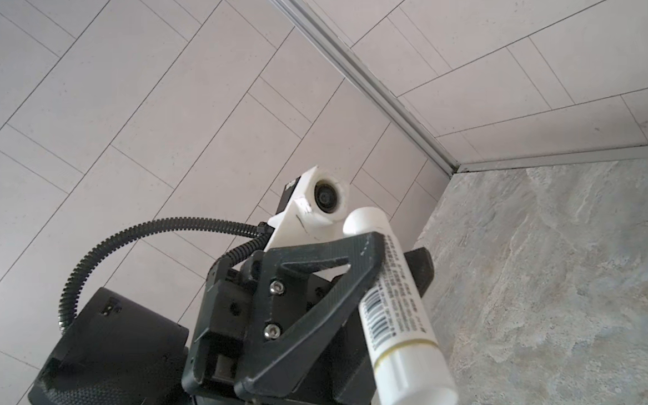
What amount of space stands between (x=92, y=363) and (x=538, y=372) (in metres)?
0.428

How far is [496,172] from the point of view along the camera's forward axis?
672 mm

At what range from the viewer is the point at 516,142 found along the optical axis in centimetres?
65.2

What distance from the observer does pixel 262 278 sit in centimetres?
19.2

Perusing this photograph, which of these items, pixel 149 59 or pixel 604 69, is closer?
pixel 604 69

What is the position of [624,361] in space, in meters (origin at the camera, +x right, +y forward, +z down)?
(0.298, 0.337, 0.148)

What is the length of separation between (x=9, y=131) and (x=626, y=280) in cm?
86.6

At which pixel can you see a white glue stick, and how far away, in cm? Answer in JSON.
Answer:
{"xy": [398, 324], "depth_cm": 12.9}

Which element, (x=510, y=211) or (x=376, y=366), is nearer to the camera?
(x=376, y=366)

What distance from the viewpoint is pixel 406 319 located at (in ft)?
0.425

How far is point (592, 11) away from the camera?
1.297ft

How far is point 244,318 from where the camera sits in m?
0.187

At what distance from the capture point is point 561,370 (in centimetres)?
38.2

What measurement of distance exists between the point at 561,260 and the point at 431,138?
41.9cm

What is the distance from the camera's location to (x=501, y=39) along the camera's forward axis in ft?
1.641

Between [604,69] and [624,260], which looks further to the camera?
[604,69]

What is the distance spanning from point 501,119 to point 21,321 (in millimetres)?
839

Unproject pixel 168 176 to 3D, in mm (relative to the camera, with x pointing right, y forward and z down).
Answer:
(-269, 689, -41)
